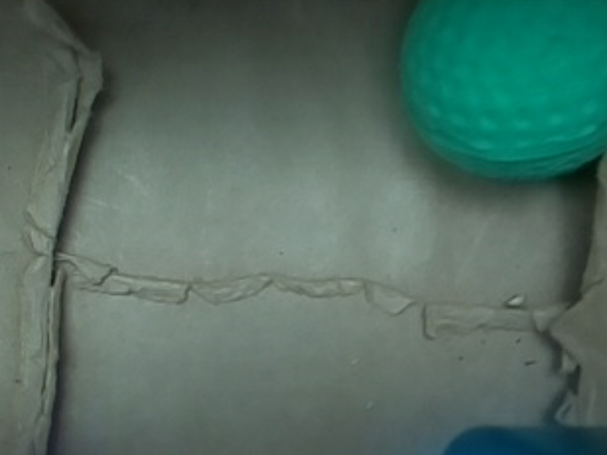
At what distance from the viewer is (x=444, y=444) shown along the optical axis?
0.448 feet

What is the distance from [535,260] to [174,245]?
0.072m

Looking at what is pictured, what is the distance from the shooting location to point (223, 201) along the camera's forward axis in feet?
0.435

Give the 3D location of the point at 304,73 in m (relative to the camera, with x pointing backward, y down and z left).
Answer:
(-0.136, -0.031, 0.000)

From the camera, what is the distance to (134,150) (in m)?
0.130

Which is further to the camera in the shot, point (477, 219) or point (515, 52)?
point (477, 219)

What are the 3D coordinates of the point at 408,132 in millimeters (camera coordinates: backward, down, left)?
(-138, -19, -21)

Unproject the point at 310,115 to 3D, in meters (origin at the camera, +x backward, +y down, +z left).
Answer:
(-0.136, -0.023, -0.002)

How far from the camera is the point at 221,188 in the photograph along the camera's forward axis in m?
0.133

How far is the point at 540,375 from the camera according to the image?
140mm

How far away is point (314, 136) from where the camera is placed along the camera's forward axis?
0.446 feet

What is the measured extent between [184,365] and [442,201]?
0.061 meters

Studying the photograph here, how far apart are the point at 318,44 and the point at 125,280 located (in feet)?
0.202

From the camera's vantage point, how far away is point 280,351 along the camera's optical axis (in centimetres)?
13.3

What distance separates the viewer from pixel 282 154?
13.5 cm

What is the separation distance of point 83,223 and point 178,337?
30mm

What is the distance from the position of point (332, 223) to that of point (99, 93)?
0.177 feet

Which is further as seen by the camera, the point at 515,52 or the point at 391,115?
the point at 391,115

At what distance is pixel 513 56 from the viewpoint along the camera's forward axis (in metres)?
0.105
